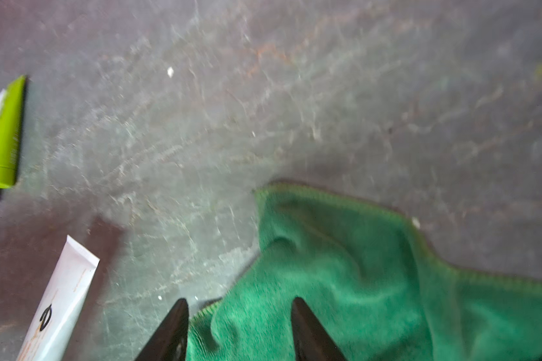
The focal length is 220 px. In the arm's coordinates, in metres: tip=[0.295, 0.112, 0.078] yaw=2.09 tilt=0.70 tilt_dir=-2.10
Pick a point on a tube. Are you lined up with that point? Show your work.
Tube: at (59, 310)
Spot straight below the gripper: (274, 278)
Error right in the picture ≈ -0.171 m
Error up in the picture ≈ -0.033 m
Picture right, in the arm's axes = (cos(yaw), sin(yaw)) = (cos(2.09), sin(2.09)) = (-0.496, 0.868)
Picture up, in the arm's axes = (-sin(yaw), cos(yaw)) = (-0.868, -0.496)
Move = error right · picture right + error up · picture up = -0.171 · (-0.496, 0.868) + (-0.033) · (-0.868, -0.496) = (0.113, -0.132) m
New position = tip + move = (0.295, 0.112) + (0.113, -0.132) = (0.408, -0.020) m
Length of the move = √(0.113² + (-0.132)²) = 0.174 m
Lined up (within 0.02 m)? 0.174 ≥ 0.02, so no
